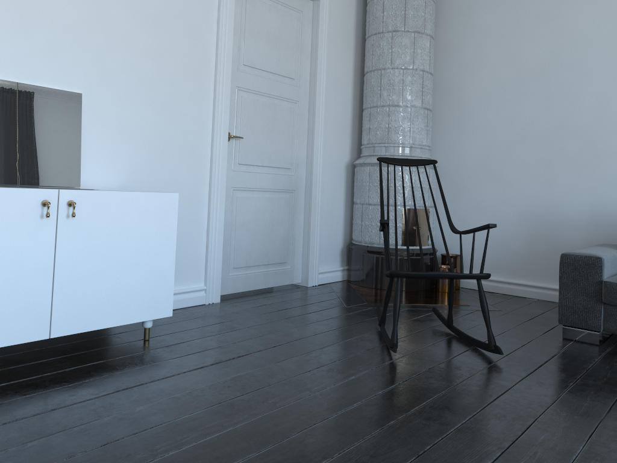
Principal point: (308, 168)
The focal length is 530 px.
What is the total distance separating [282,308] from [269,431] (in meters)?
1.75

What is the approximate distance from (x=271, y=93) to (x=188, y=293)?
160 cm

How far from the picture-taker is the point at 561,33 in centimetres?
416

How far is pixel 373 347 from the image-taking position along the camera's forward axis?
2.66 m

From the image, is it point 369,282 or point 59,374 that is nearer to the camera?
point 59,374

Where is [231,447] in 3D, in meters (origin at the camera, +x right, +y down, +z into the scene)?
(-0.23, 0.83, 1.57)

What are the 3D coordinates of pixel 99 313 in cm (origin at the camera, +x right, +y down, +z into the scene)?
(-92, 64, 234)

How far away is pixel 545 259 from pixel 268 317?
2304 mm

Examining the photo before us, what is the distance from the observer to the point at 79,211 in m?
2.27

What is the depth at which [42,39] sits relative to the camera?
2693 millimetres

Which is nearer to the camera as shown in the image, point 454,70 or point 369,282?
point 369,282

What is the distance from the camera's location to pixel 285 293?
3.96m

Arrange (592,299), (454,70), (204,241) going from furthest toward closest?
(454,70) > (204,241) > (592,299)

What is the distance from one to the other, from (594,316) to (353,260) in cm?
199

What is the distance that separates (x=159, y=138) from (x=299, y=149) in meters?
1.36

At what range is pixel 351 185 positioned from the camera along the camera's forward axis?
188 inches

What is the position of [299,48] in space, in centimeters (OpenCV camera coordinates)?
(-8, -97, 430)

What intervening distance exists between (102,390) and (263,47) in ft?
8.83

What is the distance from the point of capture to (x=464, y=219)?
15.0ft

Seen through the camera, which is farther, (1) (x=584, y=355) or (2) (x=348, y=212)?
(2) (x=348, y=212)

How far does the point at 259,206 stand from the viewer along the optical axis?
395 cm

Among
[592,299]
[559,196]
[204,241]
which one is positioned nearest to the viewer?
[592,299]

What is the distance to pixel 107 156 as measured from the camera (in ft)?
9.73
